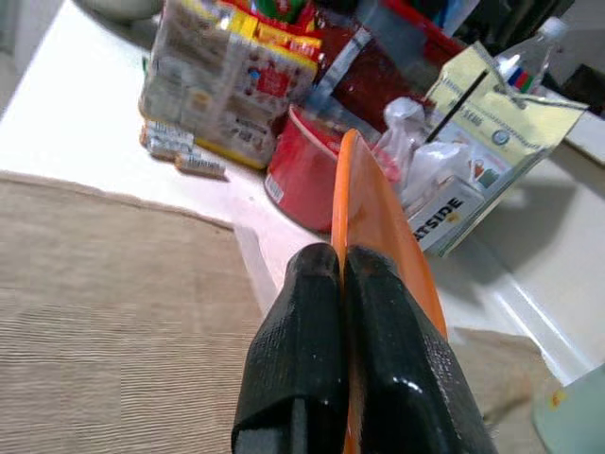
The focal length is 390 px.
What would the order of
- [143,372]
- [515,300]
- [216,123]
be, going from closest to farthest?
[143,372]
[216,123]
[515,300]

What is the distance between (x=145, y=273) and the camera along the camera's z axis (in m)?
0.230

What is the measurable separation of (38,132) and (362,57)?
1.027 ft

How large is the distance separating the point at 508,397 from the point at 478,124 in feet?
0.930

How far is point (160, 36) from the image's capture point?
0.330 metres

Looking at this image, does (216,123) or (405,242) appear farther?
(216,123)

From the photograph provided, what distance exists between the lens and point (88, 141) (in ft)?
0.967

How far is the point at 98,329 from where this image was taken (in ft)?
0.619

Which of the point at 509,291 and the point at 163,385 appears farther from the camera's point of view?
the point at 509,291

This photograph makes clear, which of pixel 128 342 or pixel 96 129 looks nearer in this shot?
pixel 128 342

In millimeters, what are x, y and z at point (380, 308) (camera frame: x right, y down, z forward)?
(13, 14, 67)

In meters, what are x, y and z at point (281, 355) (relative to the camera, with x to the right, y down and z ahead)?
(-0.004, 0.021, 0.062)

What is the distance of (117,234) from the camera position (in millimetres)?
241

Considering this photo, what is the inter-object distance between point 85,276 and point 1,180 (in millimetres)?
81

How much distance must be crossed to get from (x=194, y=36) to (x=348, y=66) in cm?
16.4

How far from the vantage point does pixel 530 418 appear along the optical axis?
0.338m

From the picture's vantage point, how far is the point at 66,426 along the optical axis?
15.3 cm

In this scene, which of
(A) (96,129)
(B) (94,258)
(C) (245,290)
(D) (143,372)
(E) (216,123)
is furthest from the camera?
(E) (216,123)

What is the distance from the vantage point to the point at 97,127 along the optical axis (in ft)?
1.037

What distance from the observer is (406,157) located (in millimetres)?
382

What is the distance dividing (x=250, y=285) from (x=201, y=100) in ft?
0.628

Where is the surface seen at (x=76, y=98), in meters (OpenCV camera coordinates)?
(-0.197, -0.111, 0.328)

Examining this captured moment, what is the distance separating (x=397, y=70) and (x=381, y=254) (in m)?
0.400
